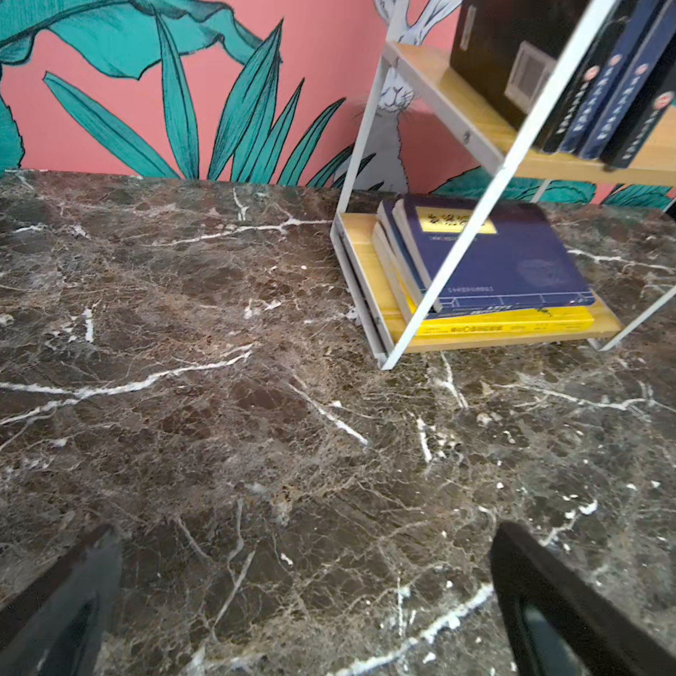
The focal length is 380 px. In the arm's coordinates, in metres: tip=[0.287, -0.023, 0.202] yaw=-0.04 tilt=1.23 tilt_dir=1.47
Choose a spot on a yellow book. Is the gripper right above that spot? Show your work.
Yellow book: at (504, 324)
Going straight down, the gripper lands at: (250, 643)
Offset right in the picture ~ 0.231 m
Offset up in the picture ~ 0.229 m
Picture right, in the arm's axes = (cos(yaw), sin(yaw)) = (cos(-0.04), sin(-0.04)) = (0.999, -0.040)
Picture up, in the arm's axes = (-sin(yaw), cos(yaw)) = (0.040, 0.999)
Move = offset right * picture right + offset up * picture up = 0.231 * (0.999, -0.040) + 0.229 * (0.040, 0.999) = (0.240, 0.220) m
Target = tip + move = (0.287, -0.023) + (0.240, 0.220) = (0.527, 0.197) m
Distance to move = sqrt(0.240**2 + 0.220**2) = 0.326 m
Lined up (within 0.02 m)? 0.326 >= 0.02, so no
